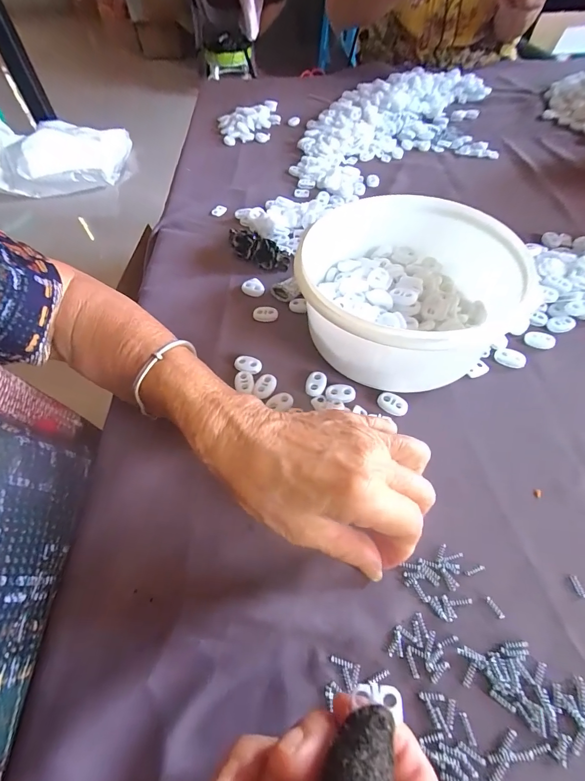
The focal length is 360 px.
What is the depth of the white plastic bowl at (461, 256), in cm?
28.8
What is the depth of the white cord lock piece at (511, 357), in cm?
29.0
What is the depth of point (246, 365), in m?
0.297
